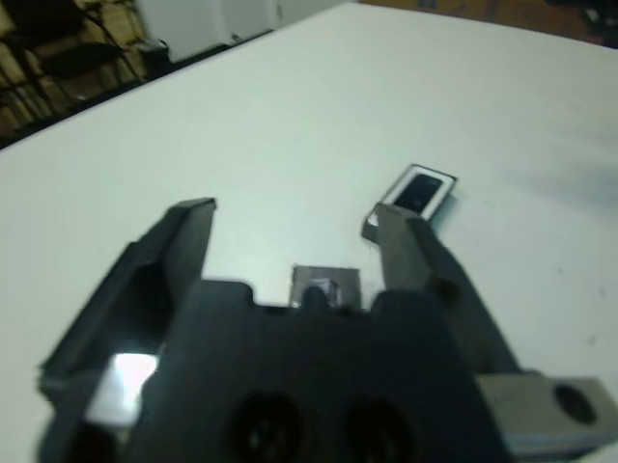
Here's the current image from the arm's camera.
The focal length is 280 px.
Operator: How far does the surface at (510, 157) sit from the surface at (281, 221), in mm?
Robot: 281
Operator: Can you tell how far the surface at (206, 155) is from the camera, in mm?
Robot: 384
Operator: distance camera the surface at (334, 181)
(in mm)
Robot: 331
Operator: Who's farther from the camera here, the surface at (101, 47) or the surface at (281, 221)?
Robot: surface at (101, 47)
Operator: Can you tell how far the surface at (39, 168) is from the camera, in mm?
Robot: 398
Operator: Looking at this photo, what's the depth of the surface at (510, 157), in mm?
Robot: 333
Operator: Say the depth of the surface at (486, 159). (in mm)
Robot: 334
Operator: Determine the distance from the surface at (206, 155) to the surface at (101, 47). (in mm)
Robot: 2094
